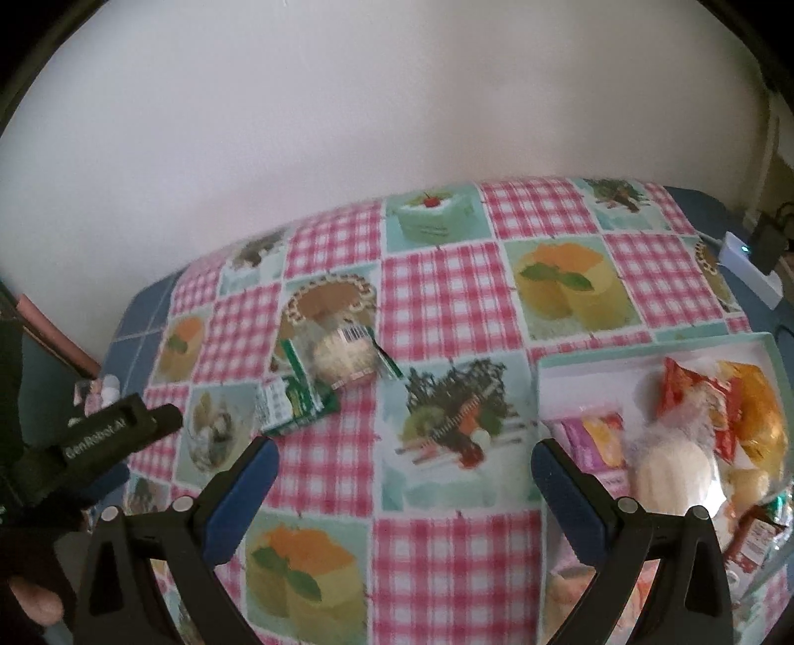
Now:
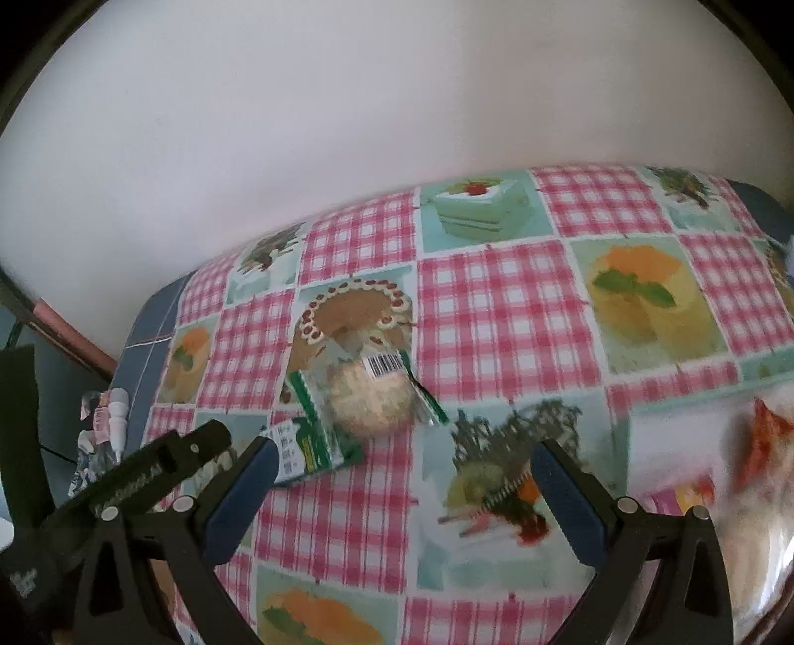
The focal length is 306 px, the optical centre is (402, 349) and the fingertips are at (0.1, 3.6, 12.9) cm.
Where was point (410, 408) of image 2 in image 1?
[374, 367]
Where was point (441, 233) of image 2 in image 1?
[401, 238]
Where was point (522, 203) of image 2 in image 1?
[468, 213]
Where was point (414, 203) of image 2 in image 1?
[380, 213]
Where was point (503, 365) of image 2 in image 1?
[445, 335]
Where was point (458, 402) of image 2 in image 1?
[410, 362]
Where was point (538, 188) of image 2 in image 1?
[483, 200]
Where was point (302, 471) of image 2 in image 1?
[291, 417]
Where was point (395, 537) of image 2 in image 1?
[363, 468]
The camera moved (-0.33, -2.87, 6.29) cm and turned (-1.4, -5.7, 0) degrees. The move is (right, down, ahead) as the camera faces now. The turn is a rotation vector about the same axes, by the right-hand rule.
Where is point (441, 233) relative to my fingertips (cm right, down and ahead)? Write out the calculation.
Same point in image 1: (401, 238)
Lens distortion: small
Corrected for the turn = (401, 238) rotated by (1.4, 5.7, 0) degrees = (432, 229)
Parallax in x = 432 - 441 = -9 px, too small to triangulate
Depth ≈ 25.3 cm
Right of the camera ≈ 3.4 cm
Down from the camera ≈ -10.1 cm
Offset = (right, down, depth) - fingertips = (3.4, -10.1, 25.3) - (0.1, 3.6, 12.9) = (3.3, -13.7, 12.4) cm
Between the fingers? no
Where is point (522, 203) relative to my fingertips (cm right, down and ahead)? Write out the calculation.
Same point in image 1: (468, 213)
Lens distortion: too large to triangulate
Depth ≈ 23.7 cm
Right of the camera ≈ 10.8 cm
Down from the camera ≈ -13.1 cm
Offset = (right, down, depth) - fingertips = (10.8, -13.1, 23.7) - (0.1, 3.6, 12.9) = (10.7, -16.7, 10.8) cm
Between the fingers? no
